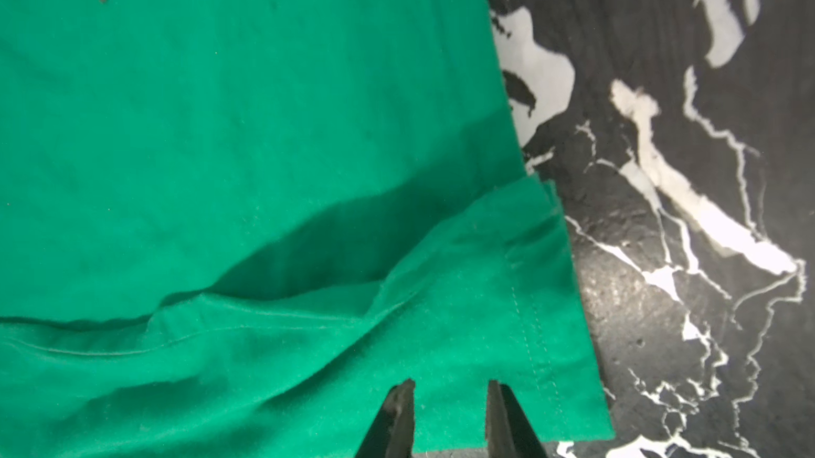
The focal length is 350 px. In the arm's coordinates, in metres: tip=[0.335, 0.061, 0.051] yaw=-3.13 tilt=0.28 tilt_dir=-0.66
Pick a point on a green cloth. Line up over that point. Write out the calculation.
Green cloth: at (261, 224)
Where the gripper would land: (474, 321)
Error right in the picture ≈ -0.088 m
Error up in the picture ≈ 0.026 m
Picture right, in the arm's axes = (cos(yaw), sin(yaw)) = (cos(-3.13), sin(-3.13)) = (-1.000, -0.012)
Picture up, in the arm's axes = (-sin(yaw), cos(yaw)) = (0.012, -1.000)
Move = error right × picture right + error up × picture up = -0.088 × (-1.000, -0.012) + 0.026 × (0.012, -1.000) = (0.088, -0.025) m
New position = tip + move = (0.335, 0.061) + (0.088, -0.025) = (0.423, 0.036) m
Distance to move = √(0.088² + (-0.025)²) = 0.091 m
Lined up to begin with (within 0.02 m)? 0.091 ≥ 0.02, so no
